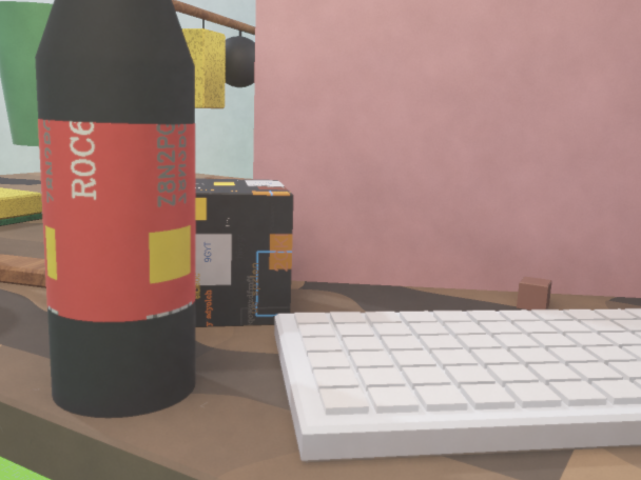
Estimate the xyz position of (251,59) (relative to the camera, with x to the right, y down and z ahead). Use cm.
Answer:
(-8.9, -23.4, 85.1)

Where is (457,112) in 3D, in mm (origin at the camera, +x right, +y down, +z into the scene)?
(92, -87, 443)

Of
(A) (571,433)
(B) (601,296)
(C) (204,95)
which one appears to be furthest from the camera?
(C) (204,95)

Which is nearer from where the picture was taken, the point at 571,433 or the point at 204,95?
the point at 571,433

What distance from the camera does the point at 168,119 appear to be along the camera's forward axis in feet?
0.815

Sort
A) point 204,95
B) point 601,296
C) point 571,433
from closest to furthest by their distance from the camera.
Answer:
point 571,433
point 601,296
point 204,95

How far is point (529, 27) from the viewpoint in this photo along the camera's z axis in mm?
429

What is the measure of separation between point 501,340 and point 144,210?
0.177 m

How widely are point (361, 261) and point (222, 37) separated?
18.10 inches

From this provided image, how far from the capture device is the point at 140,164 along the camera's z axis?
0.244m

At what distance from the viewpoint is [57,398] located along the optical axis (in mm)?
269

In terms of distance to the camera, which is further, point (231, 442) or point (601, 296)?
point (601, 296)

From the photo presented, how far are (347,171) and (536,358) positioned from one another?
0.206 meters

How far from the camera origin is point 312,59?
441mm

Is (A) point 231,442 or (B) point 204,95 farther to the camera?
(B) point 204,95

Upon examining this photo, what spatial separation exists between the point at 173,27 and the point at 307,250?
0.238m

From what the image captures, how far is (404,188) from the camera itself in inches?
17.92

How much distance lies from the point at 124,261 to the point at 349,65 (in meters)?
0.247

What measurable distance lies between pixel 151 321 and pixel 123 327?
11 millimetres

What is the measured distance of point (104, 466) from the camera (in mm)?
248

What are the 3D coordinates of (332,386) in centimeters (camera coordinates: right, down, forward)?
(0.5, 5.8, 25.7)

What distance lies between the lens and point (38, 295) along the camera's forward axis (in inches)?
16.41

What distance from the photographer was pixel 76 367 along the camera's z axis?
258 millimetres
